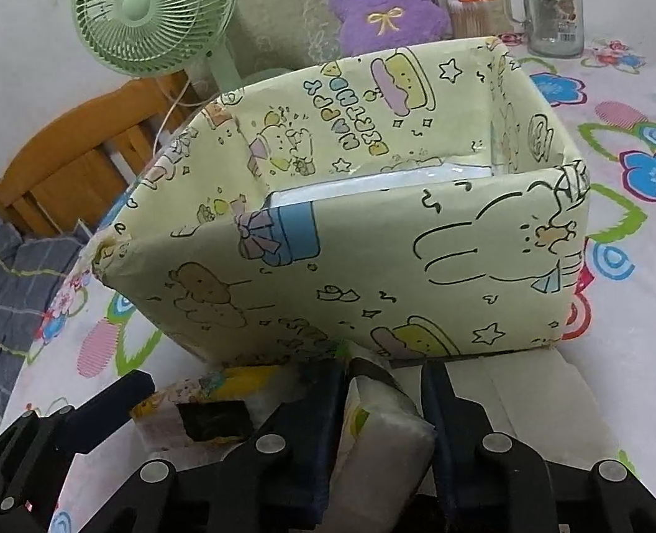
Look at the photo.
<question>Answer this for the image: point (x=564, y=378) closer to the camera than the white tissue pack located at (x=378, y=458)? Write 1 for yes and 0 for no.</question>
<answer>0</answer>
<question>What is the distance between point (x=88, y=94) and the white tissue pack located at (x=378, y=458), measured point to point? (Unit: meters)</question>
<answer>0.878 meters</answer>
<question>which of point (x=241, y=313) and point (x=105, y=123) does the camera see from farther away</question>
<answer>point (x=105, y=123)</answer>
<question>I need to know: is point (x=191, y=317) over 0.1 meters from the camera? Write 1 for yes and 0 for no.</question>
<answer>1</answer>
<question>Tell me how far into the scene point (x=194, y=309) sits, measured from the camera. (Unit: meters)</question>
<answer>0.154 meters</answer>
<question>Point (x=366, y=450) or point (x=88, y=94): which one is farther away from the camera?</question>
<answer>point (x=88, y=94)</answer>
<question>What distance is there between point (x=105, y=123) and point (x=366, y=450)? (Unit: meters)</question>
<answer>0.836 meters</answer>
